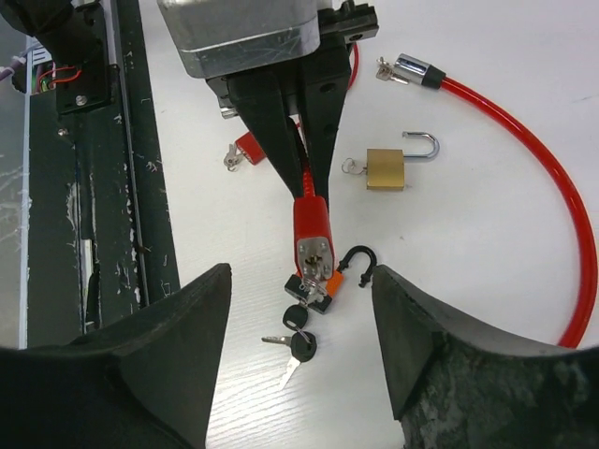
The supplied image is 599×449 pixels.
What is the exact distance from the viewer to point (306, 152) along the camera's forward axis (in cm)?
21.0

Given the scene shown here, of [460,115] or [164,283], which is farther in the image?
[460,115]

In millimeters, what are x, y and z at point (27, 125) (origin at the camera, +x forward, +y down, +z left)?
(476, -135, 362)

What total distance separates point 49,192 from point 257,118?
1.271 ft

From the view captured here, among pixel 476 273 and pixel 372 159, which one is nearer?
pixel 476 273

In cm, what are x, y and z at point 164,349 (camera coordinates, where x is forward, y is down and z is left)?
(7.7, 2.6, 2.9)

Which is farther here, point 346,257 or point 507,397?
point 346,257

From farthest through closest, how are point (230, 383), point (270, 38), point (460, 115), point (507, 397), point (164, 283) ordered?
point (460, 115) > point (164, 283) > point (230, 383) > point (270, 38) > point (507, 397)

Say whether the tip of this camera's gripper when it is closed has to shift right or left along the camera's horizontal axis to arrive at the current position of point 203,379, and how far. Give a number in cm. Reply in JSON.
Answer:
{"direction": "left", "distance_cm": 2.8}

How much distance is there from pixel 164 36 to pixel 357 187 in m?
0.37

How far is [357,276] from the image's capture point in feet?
1.22

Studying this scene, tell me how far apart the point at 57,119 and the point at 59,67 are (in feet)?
0.26

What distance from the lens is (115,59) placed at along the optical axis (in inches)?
20.20

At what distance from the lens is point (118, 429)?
0.06 metres

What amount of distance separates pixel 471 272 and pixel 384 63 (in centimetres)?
27.5

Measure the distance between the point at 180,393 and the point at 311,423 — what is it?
279mm

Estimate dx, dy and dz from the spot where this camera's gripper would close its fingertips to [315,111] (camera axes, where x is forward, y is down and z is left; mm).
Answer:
(24, -74, -7)

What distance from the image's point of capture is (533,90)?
1.439 feet

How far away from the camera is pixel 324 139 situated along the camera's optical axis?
19.3 cm

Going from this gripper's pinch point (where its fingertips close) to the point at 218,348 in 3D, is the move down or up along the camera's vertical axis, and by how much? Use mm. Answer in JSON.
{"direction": "down", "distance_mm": 22}

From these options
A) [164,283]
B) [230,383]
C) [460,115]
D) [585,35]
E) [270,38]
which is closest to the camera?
[270,38]

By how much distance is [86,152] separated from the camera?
17.88 inches

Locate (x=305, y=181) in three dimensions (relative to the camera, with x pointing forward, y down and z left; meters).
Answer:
(0.207, -0.026, -0.002)

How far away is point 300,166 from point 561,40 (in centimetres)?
46.4

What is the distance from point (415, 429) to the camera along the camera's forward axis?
0.09 m

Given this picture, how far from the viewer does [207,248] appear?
397 mm

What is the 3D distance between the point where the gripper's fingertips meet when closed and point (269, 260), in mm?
239
